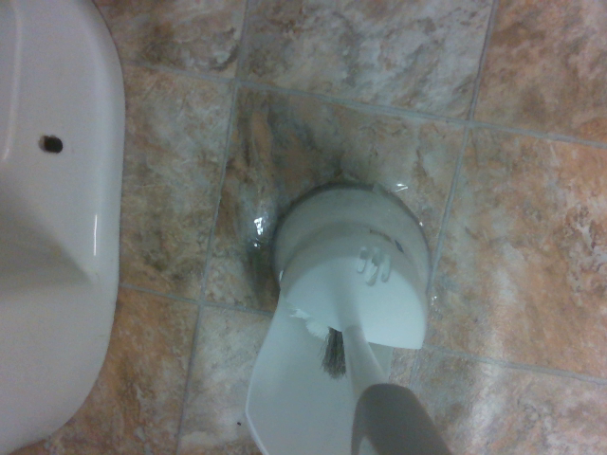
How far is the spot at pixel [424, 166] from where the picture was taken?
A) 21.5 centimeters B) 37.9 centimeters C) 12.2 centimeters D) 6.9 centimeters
B
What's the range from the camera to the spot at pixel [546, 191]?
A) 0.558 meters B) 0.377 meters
B
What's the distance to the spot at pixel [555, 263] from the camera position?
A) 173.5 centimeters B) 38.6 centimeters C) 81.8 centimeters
B
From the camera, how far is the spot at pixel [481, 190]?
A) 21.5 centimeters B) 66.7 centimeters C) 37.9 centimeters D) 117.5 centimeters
C
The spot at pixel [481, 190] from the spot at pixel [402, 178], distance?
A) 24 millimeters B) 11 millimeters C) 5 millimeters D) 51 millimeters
D
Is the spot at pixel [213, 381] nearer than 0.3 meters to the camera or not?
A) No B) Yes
A
